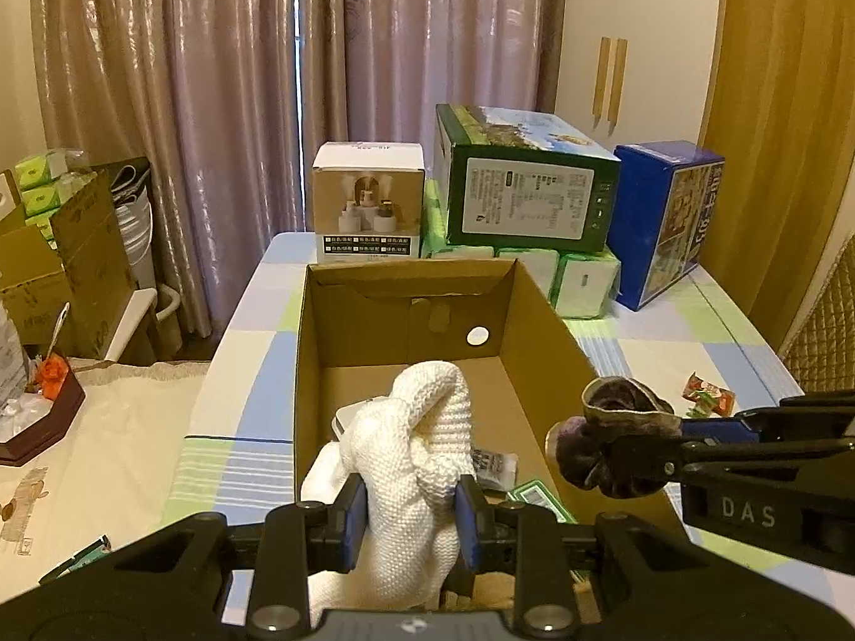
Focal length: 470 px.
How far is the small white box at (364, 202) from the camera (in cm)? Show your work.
True size: about 13.3 cm
Opposite edges: (311, 202), (422, 202)
Size in the image = 422 - 311 = 111 px
Distance = focal length * true size / size in the image = 470 * 13.3 / 111 = 56.3 cm
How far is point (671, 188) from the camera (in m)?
0.50
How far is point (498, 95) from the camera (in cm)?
132.8
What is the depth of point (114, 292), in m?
1.10
